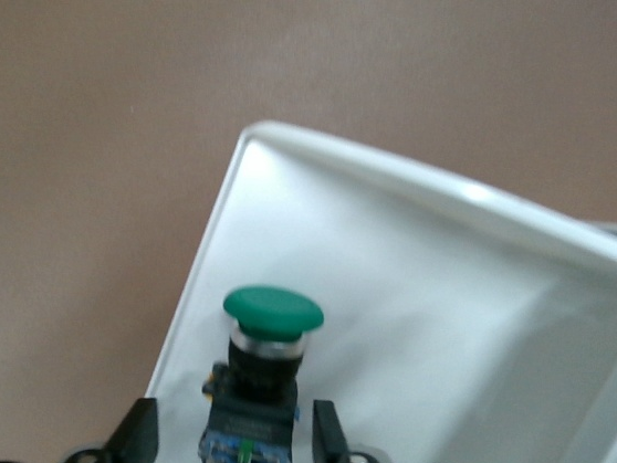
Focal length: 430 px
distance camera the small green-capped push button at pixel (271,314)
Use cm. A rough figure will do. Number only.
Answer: 17
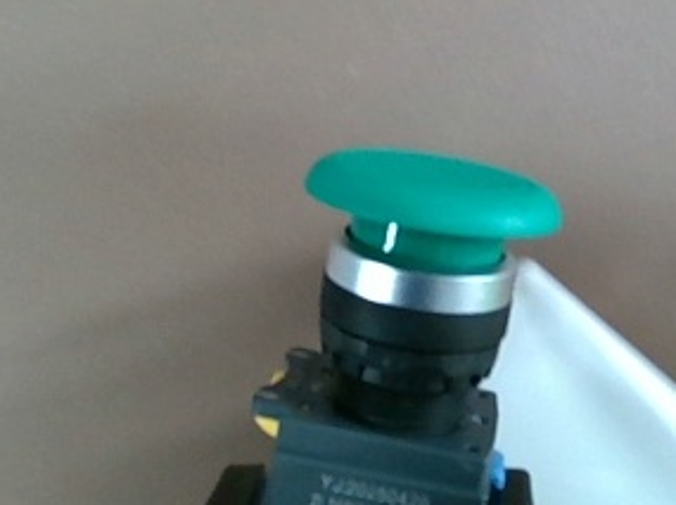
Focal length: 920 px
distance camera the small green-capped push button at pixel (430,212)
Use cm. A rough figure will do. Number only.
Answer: 13
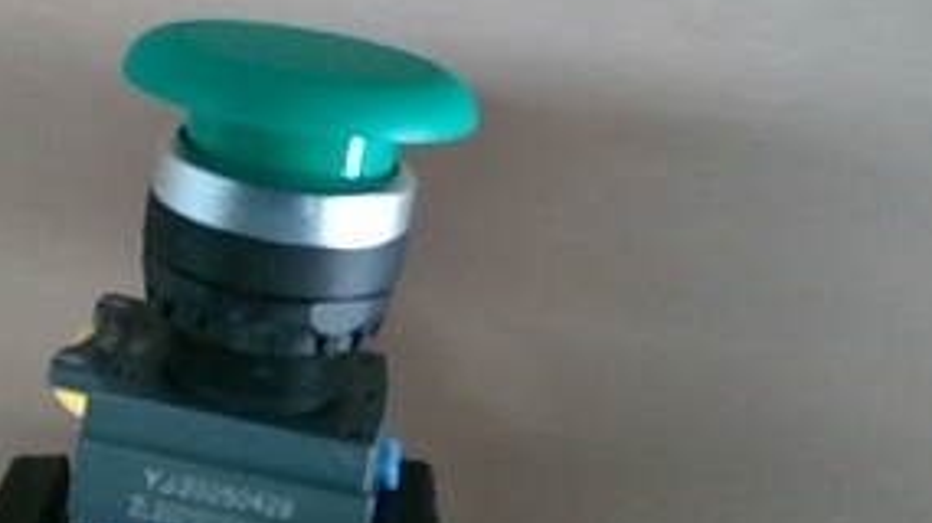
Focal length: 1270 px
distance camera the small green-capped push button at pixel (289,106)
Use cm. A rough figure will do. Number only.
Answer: 13
